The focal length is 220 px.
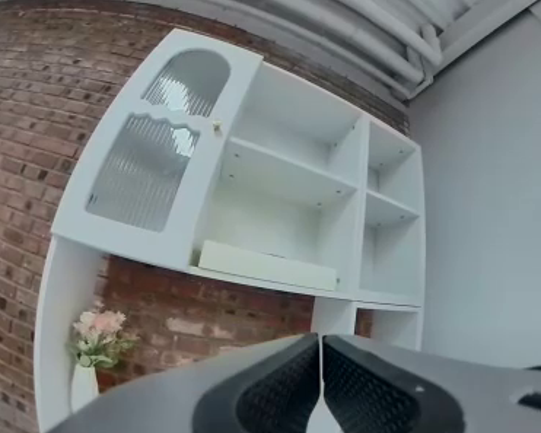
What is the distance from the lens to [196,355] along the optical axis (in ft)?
2.107

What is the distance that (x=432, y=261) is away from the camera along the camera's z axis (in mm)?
913

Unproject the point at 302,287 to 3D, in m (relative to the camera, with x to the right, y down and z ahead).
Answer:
(0.071, 0.166, 0.489)

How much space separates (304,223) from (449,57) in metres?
1.553

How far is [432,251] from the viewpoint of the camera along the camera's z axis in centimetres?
93.1

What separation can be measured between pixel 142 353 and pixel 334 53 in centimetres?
176.6

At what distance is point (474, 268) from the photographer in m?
0.691

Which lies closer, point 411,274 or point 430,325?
point 411,274

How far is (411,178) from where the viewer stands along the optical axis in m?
0.765

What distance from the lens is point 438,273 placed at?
85.9 cm

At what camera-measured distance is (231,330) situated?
2.267ft

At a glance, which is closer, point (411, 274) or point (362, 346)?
point (362, 346)

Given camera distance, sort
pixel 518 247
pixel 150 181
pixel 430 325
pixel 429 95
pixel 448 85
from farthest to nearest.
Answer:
pixel 429 95 > pixel 448 85 > pixel 430 325 > pixel 518 247 > pixel 150 181

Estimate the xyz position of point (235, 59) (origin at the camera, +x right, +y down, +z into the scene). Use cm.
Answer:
(-12.2, -46.4, 59.4)

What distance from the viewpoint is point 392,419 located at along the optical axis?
0.048 meters

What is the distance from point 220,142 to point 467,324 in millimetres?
1152

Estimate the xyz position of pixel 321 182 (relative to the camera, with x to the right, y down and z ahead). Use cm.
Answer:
(14.7, -10.0, 62.8)

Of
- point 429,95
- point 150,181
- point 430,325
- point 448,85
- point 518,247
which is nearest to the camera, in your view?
point 150,181

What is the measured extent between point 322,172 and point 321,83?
0.901 m

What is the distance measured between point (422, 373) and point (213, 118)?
0.583m

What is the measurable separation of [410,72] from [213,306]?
1.562m

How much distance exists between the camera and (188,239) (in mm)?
437

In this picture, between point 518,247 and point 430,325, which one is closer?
point 518,247
